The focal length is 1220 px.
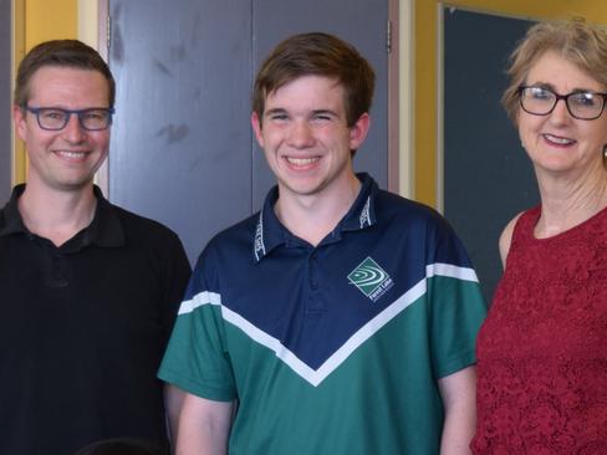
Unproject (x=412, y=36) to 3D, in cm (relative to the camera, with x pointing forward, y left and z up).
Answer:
(456, -41, 72)

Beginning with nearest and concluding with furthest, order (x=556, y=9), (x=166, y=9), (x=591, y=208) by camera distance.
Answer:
1. (x=591, y=208)
2. (x=166, y=9)
3. (x=556, y=9)

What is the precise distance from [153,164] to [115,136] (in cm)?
17

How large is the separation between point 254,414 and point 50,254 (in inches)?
24.8

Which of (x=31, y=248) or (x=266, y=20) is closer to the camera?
(x=31, y=248)

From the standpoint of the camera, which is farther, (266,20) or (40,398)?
(266,20)

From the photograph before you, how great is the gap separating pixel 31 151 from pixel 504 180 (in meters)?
2.63

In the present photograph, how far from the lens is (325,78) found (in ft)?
7.80

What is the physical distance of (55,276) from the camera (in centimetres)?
267

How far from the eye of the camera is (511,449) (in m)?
2.18

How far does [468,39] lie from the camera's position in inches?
191

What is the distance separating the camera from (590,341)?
2080mm

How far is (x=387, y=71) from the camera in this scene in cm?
452

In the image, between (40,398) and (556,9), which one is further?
(556,9)

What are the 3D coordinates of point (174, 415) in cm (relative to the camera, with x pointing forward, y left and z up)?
(275, 29, -42)

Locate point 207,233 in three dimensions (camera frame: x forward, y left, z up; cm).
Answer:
(440, 35, -2)

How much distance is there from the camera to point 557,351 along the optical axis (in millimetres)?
2112

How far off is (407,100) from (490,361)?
2.43 m

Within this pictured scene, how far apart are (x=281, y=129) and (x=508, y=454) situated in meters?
0.75

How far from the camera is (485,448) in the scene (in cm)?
225

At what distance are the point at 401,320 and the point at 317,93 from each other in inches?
18.4

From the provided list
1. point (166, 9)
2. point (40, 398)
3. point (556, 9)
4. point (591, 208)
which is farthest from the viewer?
point (556, 9)

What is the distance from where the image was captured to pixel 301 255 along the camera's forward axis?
2423 millimetres
